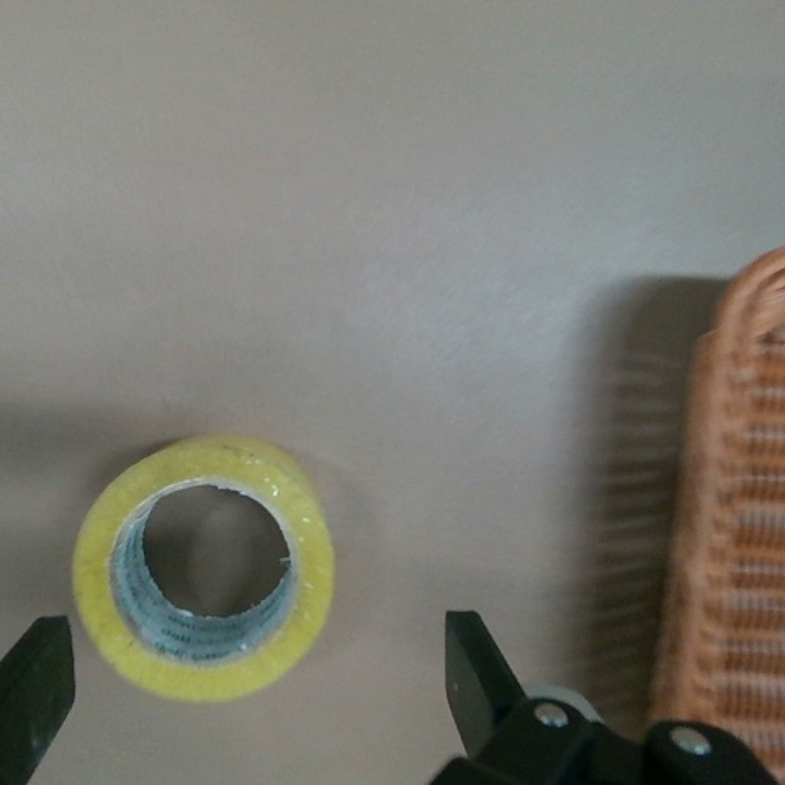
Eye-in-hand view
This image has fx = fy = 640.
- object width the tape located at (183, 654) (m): 0.10
